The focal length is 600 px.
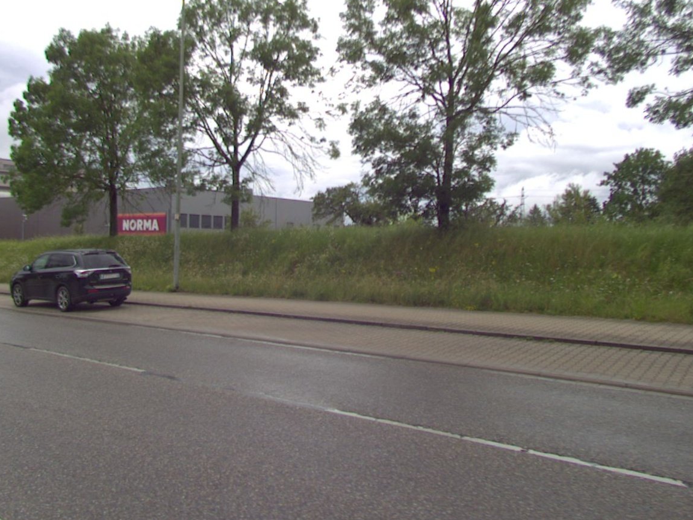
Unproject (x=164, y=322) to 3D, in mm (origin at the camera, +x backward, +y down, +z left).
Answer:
(-13608, 1399, 4197)

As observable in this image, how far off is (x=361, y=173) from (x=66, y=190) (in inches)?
726

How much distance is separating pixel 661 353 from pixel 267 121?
1729 cm

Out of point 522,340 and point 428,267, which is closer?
point 522,340

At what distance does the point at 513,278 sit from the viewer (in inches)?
659

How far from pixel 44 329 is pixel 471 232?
1247cm

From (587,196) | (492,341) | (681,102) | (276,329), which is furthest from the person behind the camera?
(587,196)

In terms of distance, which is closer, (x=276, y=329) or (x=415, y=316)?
(x=276, y=329)

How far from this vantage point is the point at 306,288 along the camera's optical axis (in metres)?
17.5

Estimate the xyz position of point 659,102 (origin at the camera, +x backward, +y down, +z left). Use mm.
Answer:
(-15417, -3784, -7688)

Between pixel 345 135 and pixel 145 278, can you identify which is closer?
pixel 345 135

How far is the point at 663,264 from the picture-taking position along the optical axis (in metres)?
15.2

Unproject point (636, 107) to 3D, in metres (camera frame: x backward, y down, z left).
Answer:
(-16.20, -3.86, -7.49)

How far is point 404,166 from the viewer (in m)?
20.0

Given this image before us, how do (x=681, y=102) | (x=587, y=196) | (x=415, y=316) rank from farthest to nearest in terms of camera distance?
1. (x=587, y=196)
2. (x=681, y=102)
3. (x=415, y=316)

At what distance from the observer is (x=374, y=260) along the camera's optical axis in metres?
20.0

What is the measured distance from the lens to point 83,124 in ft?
90.4

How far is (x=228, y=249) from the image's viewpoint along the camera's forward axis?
25475 mm

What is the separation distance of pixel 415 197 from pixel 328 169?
9951 mm

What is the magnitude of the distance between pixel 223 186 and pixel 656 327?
63.7ft

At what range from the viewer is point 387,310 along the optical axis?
561 inches

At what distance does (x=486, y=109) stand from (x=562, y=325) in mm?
11517

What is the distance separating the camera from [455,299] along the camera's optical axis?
14877 mm
